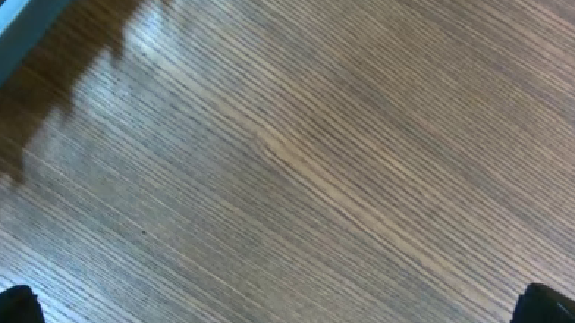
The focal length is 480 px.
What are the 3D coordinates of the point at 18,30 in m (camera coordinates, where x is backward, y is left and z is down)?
(-0.190, 0.110, -0.054)

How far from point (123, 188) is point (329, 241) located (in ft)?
0.32

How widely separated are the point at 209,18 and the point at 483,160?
5.78 inches

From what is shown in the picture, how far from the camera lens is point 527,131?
8.90 inches

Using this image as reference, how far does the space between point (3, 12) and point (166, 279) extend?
129 mm

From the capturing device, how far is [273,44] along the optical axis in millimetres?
226

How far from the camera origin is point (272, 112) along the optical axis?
0.22m

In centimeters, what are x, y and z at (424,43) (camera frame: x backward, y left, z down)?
(-22.7, -6.6, -5.7)

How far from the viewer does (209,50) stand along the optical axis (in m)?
0.23

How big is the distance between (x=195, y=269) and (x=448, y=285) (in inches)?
4.60

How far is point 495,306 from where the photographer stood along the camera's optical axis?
223 millimetres

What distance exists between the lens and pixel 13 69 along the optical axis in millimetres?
222

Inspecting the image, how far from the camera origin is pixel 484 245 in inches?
8.81

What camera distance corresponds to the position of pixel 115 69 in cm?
22.4

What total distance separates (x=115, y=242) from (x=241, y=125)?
0.08m

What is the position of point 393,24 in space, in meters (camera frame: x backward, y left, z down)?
(-0.227, -0.051, -0.066)

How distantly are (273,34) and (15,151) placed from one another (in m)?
0.13

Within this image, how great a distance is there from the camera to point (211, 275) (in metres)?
0.22
